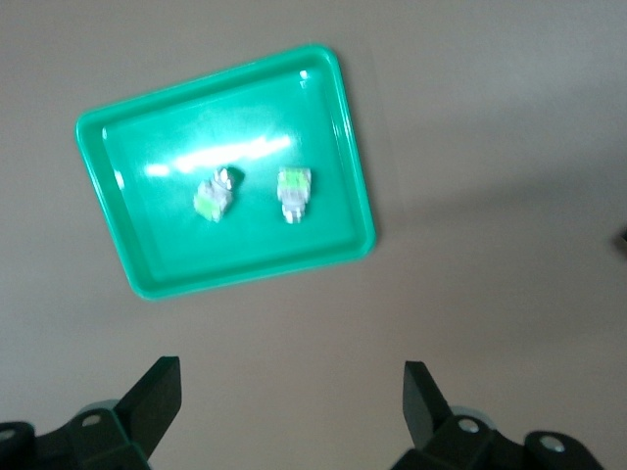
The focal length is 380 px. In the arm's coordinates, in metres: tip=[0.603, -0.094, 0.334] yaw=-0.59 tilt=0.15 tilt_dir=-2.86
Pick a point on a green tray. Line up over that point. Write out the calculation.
Green tray: at (266, 115)
Going straight down, the gripper lands at: (334, 234)
Offset right in the picture ≈ -0.081 m
Offset up in the picture ≈ 0.149 m
Picture right, in the arm's axes = (cos(yaw), sin(yaw)) = (cos(-0.59), sin(-0.59)) = (0.831, -0.556)
Picture up, in the arm's axes = (-sin(yaw), cos(yaw)) = (0.556, 0.831)
Move = offset right × picture right + offset up × picture up = -0.081 × (0.831, -0.556) + 0.149 × (0.556, 0.831) = (0.016, 0.169) m
Goal = tip + move = (0.603, -0.094) + (0.016, 0.169) = (0.619, 0.075) m
Distance to move = √(0.016² + 0.169²) = 0.170 m
Lined up to begin with (within 0.02 m)? 0.170 ≥ 0.02, so no
